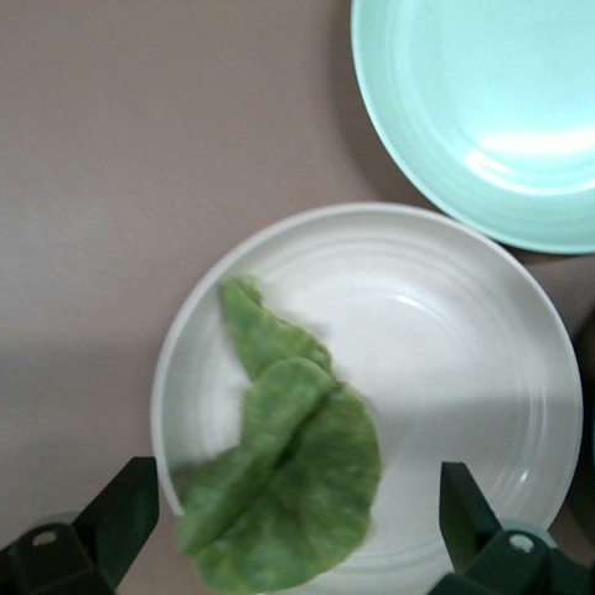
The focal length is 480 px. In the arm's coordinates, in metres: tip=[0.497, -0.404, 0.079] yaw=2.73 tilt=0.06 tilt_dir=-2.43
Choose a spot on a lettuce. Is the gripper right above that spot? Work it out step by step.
Lettuce: pixel (289, 471)
Going straight down, the gripper lands at: (305, 428)
Error right in the picture ≈ -0.008 m
Error up in the picture ≈ -0.022 m
Picture right, in the arm's axes = (cos(yaw), sin(yaw)) = (cos(2.73), sin(2.73)) = (-0.916, 0.400)
Picture up, in the arm's axes = (-sin(yaw), cos(yaw)) = (-0.400, -0.916)
Move = error right · picture right + error up · picture up = -0.008 · (-0.916, 0.400) + (-0.022) · (-0.400, -0.916) = (0.016, 0.017) m
Target = tip + move = (0.497, -0.404) + (0.016, 0.017) = (0.513, -0.387) m
Distance to move = √(0.016² + 0.017²) = 0.023 m
Lined up (within 0.02 m)? 0.023 ≥ 0.02, so no
